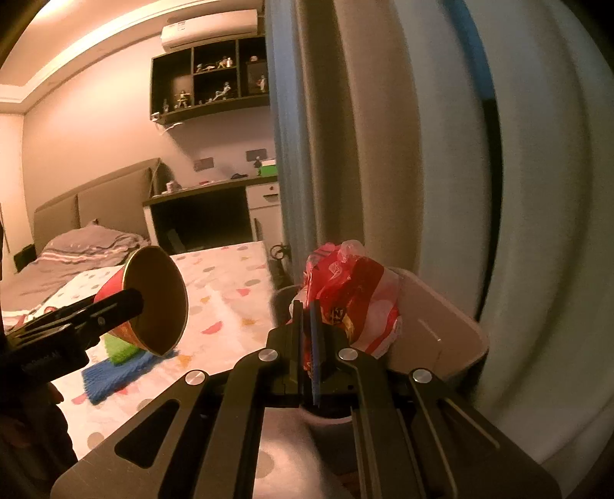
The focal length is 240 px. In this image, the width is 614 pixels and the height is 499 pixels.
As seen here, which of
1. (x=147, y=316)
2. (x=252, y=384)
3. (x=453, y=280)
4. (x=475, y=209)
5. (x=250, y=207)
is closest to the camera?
(x=252, y=384)

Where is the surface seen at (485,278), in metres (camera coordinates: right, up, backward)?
(0.220, -0.034, -0.228)

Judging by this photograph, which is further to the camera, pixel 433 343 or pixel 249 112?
pixel 249 112

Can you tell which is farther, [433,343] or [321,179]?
[321,179]

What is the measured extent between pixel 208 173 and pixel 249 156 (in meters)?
0.385

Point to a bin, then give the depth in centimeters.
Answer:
(441, 318), 28.8 centimeters

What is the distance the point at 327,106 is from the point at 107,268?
85.6cm

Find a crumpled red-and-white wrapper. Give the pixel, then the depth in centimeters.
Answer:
(349, 295), 13.3 centimeters

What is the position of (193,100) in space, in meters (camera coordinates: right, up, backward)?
(-0.846, 1.132, -1.380)

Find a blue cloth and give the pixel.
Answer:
(115, 372)

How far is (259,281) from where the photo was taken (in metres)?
0.480

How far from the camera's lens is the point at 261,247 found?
2.216 feet

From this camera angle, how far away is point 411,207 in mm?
358

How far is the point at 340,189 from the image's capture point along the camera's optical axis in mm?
483

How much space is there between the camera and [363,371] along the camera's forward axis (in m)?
0.071

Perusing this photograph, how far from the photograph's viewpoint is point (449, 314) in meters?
0.268

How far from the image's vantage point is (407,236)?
38.0cm

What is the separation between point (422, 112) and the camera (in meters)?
0.262

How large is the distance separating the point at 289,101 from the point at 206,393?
2.732 feet

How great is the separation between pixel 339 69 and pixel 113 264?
151.0cm
